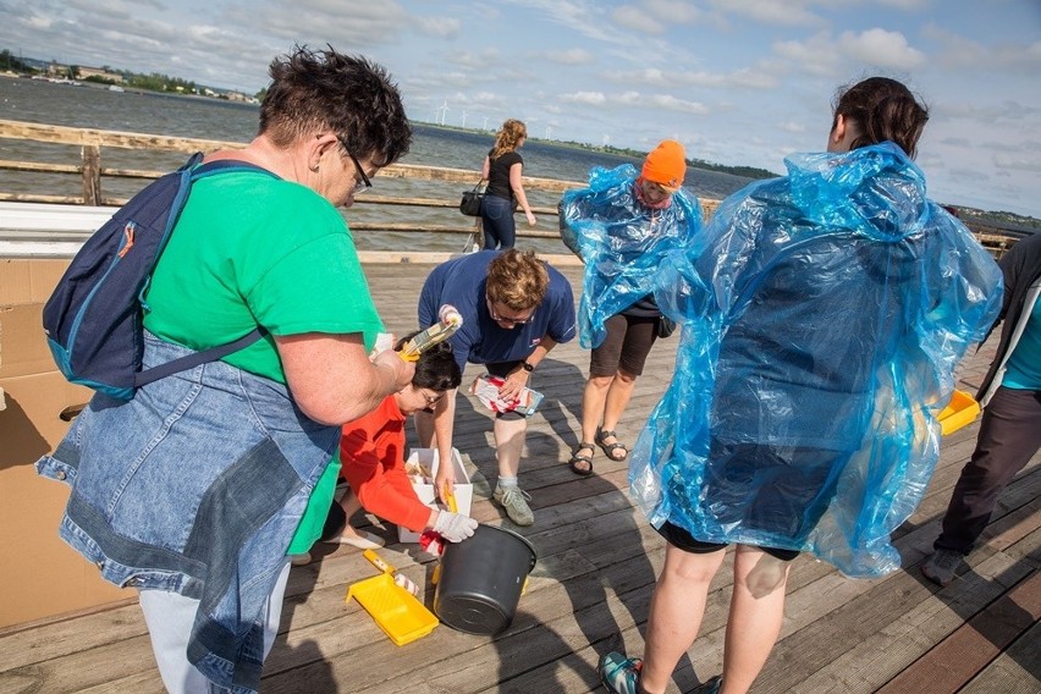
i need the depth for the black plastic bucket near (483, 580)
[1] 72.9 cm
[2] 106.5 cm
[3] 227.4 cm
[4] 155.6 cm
3
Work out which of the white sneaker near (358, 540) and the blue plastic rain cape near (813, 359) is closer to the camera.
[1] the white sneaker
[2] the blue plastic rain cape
2
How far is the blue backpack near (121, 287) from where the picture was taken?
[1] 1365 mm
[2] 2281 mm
1
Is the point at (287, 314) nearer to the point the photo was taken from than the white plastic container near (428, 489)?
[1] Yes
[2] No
1
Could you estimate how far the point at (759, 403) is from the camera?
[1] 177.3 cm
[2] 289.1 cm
1
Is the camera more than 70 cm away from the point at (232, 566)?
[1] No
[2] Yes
2
